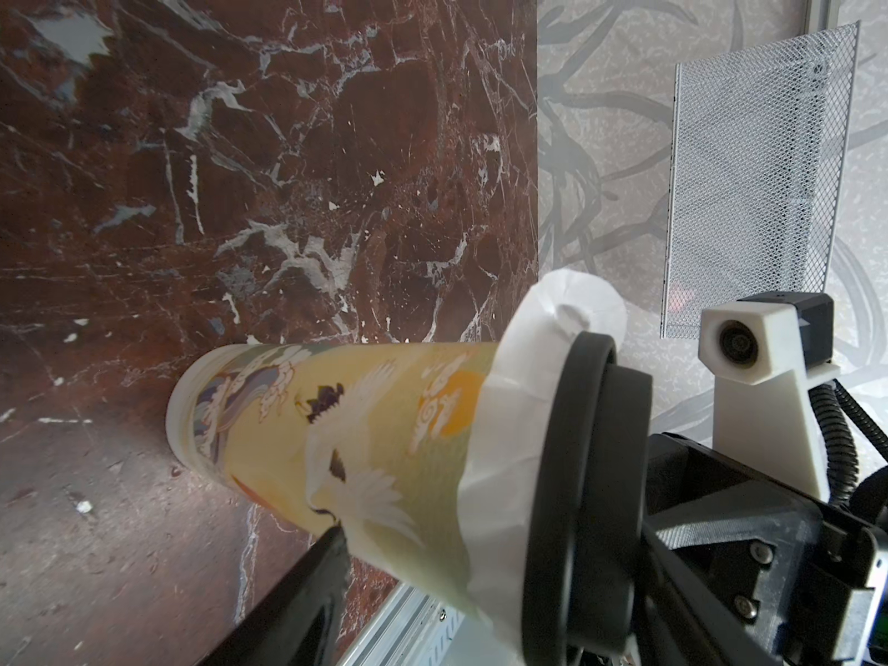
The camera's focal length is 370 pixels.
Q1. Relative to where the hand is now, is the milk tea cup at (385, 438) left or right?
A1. Left, that's it.

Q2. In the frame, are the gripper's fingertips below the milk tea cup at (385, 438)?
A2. Yes.

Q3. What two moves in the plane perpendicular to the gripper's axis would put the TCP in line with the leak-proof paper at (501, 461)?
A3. I'd say 0.5 centimeters right and 2.9 centimeters up.

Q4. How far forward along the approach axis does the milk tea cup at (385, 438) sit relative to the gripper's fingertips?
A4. Looks like 1.4 centimeters.

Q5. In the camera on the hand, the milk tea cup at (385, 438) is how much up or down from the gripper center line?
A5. Approximately 2.0 centimeters up.

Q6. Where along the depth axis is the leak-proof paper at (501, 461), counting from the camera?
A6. 8.0 centimeters or so.

